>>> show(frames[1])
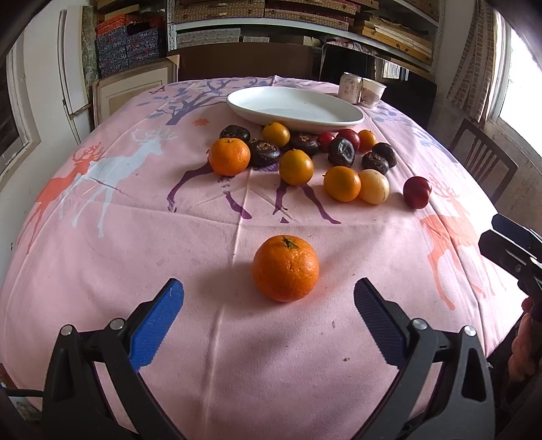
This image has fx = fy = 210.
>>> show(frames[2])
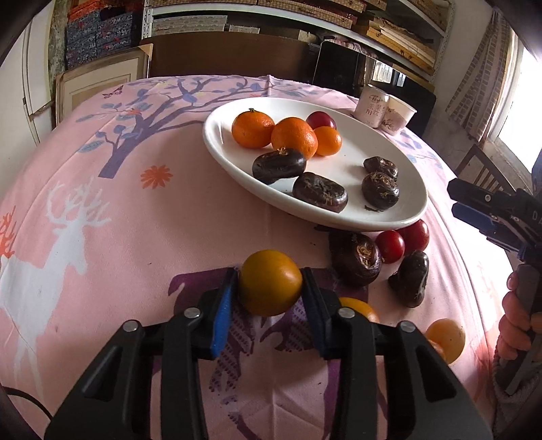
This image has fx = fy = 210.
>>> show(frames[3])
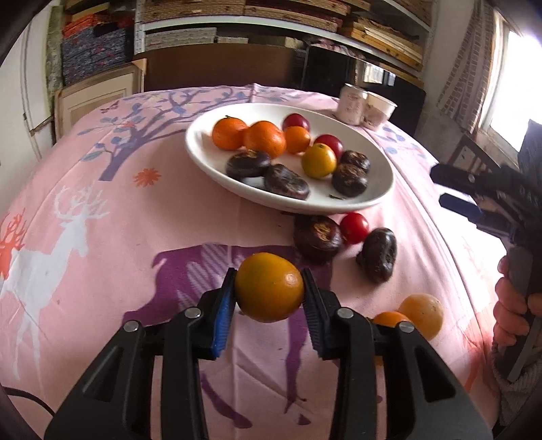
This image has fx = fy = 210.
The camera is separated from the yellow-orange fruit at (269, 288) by 9.4 cm.
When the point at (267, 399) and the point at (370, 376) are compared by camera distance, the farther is the point at (267, 399).
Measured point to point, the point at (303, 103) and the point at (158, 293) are 51.4 cm apart.
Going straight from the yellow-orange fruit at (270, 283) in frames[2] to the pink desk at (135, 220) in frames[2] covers 11.6 cm.
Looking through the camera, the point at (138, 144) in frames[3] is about 24.5 cm away.
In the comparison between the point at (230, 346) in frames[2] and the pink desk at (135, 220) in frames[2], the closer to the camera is the point at (230, 346) in frames[2].
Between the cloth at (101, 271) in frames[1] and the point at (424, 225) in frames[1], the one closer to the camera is the cloth at (101, 271) in frames[1].
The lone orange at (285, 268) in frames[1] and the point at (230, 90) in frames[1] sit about 55.7 cm from each other.
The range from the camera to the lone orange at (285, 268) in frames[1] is 12.1 cm.
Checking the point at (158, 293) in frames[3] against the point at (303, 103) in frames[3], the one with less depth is the point at (158, 293) in frames[3].
